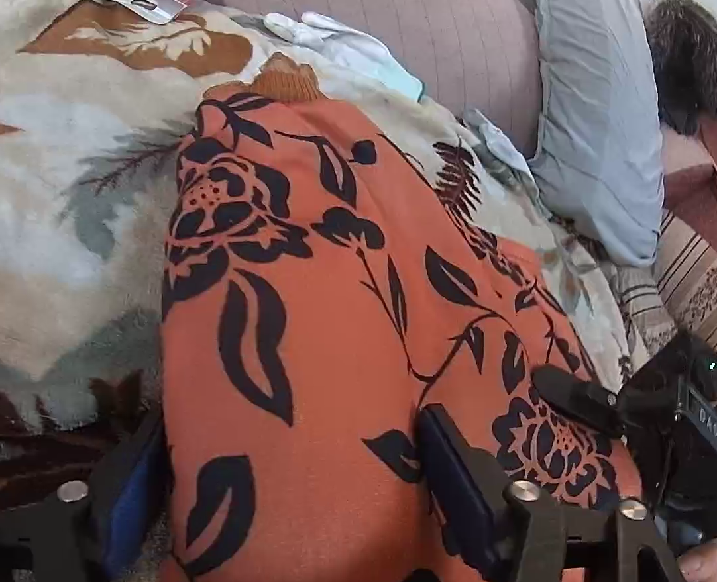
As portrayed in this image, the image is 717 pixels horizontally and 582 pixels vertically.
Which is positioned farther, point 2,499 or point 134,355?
point 134,355

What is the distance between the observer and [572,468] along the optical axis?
0.525ft

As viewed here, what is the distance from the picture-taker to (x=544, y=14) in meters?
0.41

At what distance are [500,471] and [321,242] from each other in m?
0.08

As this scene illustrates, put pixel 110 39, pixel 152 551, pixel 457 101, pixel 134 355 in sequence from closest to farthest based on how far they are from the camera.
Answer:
pixel 152 551 < pixel 134 355 < pixel 110 39 < pixel 457 101

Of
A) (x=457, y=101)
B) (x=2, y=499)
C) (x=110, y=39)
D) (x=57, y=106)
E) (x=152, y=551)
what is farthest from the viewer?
(x=457, y=101)

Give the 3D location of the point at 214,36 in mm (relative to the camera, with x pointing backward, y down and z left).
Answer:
(-250, -195, 100)

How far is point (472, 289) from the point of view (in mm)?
169

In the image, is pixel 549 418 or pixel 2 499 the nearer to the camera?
pixel 2 499

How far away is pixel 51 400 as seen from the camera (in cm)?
9.0

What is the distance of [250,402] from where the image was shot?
83 mm

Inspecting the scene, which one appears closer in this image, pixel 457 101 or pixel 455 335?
pixel 455 335

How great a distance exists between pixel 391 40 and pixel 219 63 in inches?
8.74

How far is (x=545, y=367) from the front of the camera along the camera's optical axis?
0.17 m

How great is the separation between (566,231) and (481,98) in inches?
8.01

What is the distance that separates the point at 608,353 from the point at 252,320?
0.51m

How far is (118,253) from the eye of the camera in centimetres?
13.6

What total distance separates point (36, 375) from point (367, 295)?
107 millimetres

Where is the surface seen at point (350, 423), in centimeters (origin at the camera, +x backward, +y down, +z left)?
(-9.0, 3.0, 0.1)

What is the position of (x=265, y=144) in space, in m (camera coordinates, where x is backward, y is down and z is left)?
(-0.136, -0.053, 0.032)

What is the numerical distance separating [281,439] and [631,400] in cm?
16.2

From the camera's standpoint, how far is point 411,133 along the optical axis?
351mm

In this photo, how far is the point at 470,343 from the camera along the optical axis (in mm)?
152
